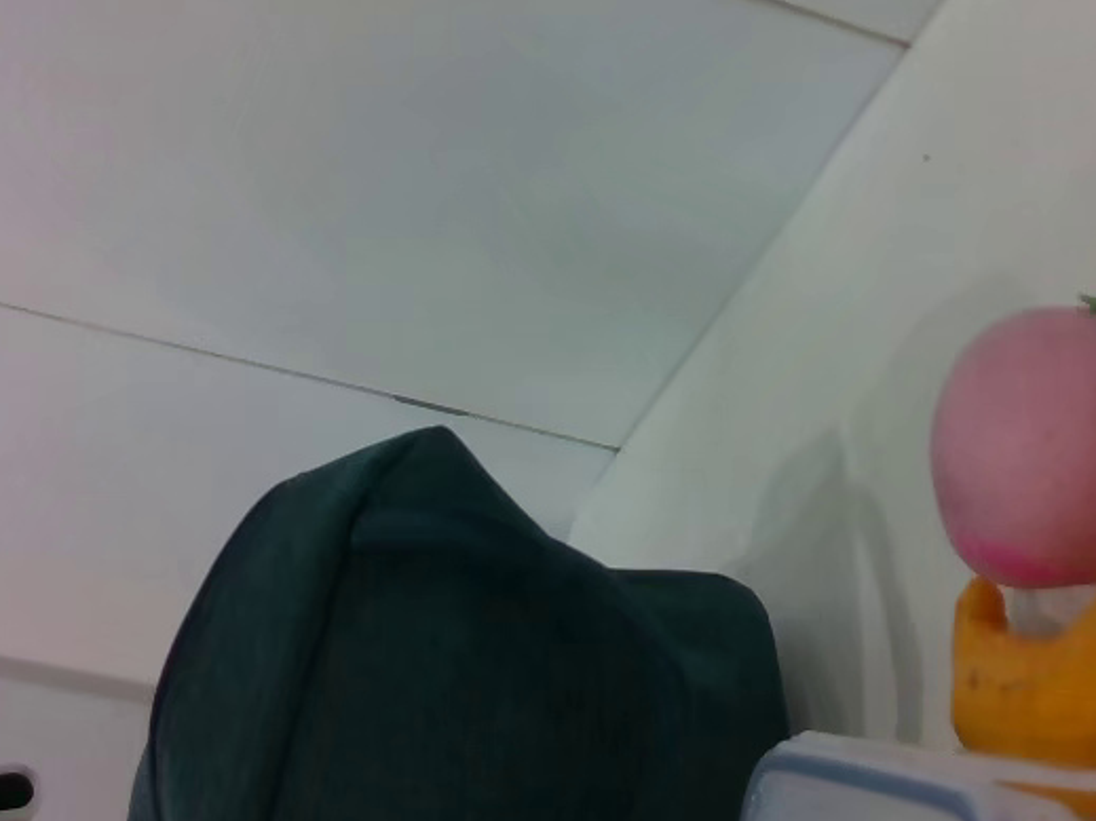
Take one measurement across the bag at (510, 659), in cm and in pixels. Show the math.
Real span ≈ 17.9 cm
Edge pixels: (167, 659), (776, 659)
Span in pixels = 776 − 167 = 609 px
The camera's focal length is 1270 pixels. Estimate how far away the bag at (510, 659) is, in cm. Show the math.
Depth = focal length × real span / span in pixels = 1270 × 17.9 / 609 = 37.3 cm
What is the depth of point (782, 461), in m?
0.53
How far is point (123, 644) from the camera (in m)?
1.12
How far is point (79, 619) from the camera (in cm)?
107.5
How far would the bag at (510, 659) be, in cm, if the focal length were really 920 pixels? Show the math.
Depth = focal length × real span / span in pixels = 920 × 17.9 / 609 = 27.0 cm
